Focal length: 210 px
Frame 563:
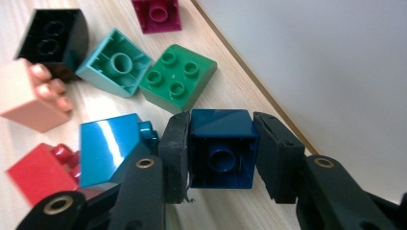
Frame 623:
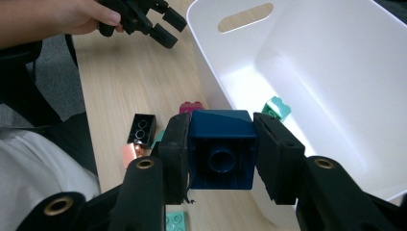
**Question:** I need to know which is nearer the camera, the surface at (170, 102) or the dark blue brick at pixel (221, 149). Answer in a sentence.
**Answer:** The dark blue brick at pixel (221, 149) is closer.

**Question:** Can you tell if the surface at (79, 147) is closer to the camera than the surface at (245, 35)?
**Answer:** No

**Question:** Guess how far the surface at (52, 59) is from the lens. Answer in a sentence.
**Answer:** That's 1.255 meters.

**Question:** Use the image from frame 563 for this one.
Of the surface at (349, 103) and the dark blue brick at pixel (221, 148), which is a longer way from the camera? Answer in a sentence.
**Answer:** The surface at (349, 103) is farther.

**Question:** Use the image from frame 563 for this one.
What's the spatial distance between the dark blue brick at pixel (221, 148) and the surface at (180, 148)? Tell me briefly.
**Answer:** Somewhere around 0.027 meters.

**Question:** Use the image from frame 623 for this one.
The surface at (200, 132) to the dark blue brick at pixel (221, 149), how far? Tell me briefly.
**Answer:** Estimated: 0.012 meters.

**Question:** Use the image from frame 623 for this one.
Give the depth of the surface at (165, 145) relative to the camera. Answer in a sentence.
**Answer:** It's roughly 0.073 meters from the lens.

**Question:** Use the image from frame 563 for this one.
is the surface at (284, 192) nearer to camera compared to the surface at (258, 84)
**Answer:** Yes

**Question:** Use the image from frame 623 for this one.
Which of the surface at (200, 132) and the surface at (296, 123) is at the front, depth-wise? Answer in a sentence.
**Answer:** The nearer one is the surface at (200, 132).

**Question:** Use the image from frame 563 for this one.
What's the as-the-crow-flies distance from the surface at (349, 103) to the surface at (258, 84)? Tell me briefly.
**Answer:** Looks like 0.057 meters.

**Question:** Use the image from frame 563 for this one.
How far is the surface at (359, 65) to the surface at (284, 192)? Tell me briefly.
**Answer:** Close to 0.120 meters.

